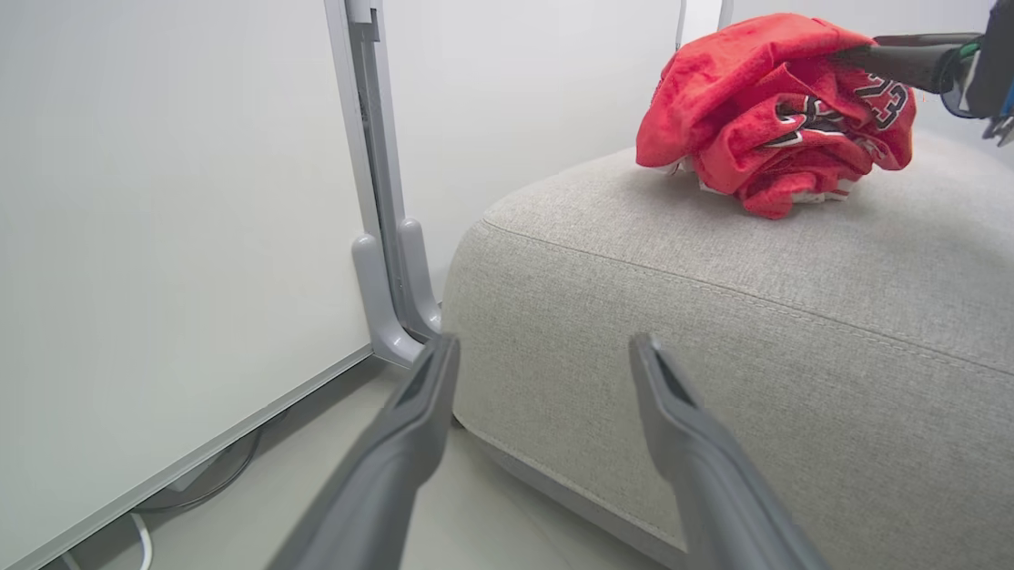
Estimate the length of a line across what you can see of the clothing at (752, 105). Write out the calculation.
True size ≈ 19.2 cm
Edges: (660, 74), (911, 159)
Size in the image = √((911 - 660)² + (159 - 74)²) = 265 px
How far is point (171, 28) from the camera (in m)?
0.359
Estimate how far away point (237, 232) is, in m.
0.456
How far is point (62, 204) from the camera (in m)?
0.332
